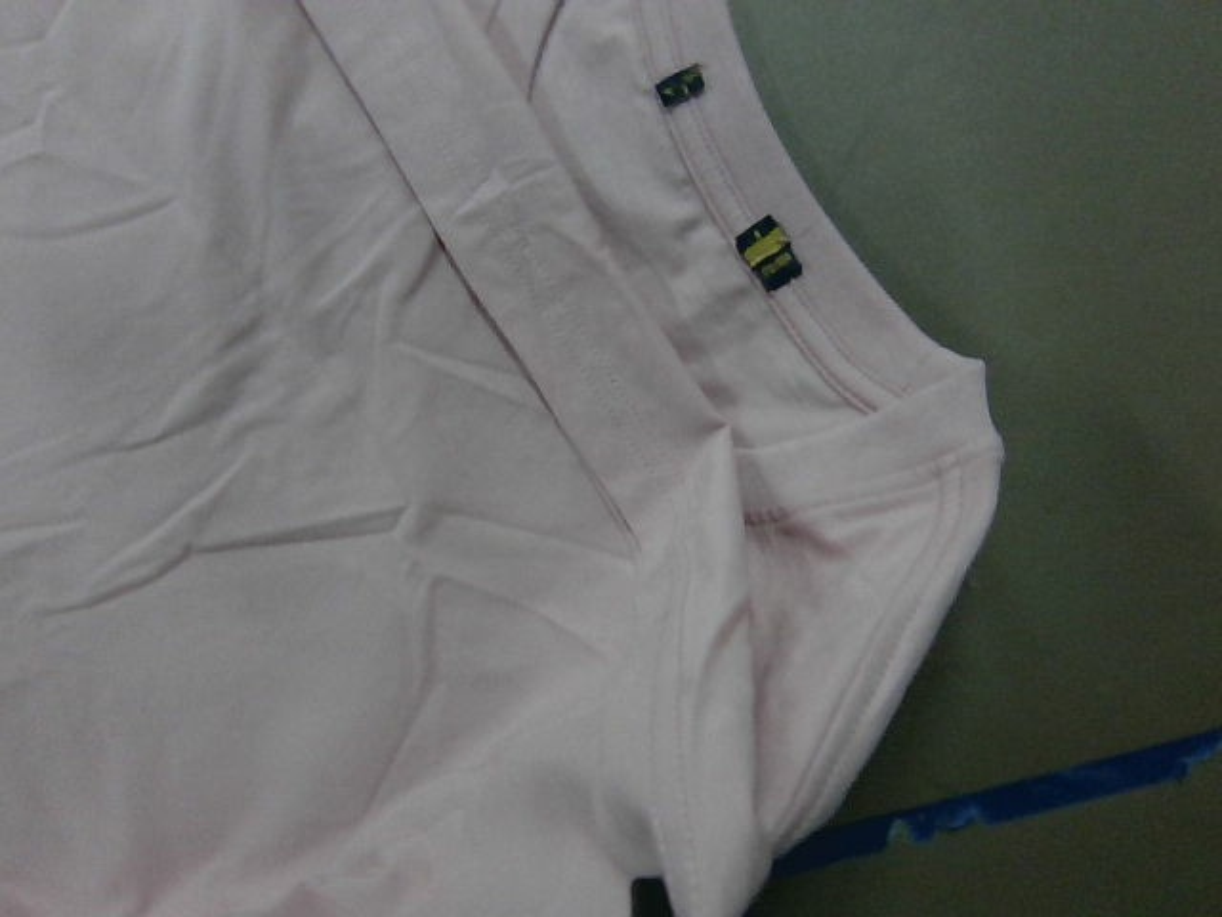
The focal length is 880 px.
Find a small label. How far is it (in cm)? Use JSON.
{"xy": [766, 249], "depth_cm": 23.6}
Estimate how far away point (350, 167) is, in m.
0.255
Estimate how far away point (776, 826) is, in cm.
17.7
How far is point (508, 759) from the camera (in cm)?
24.6
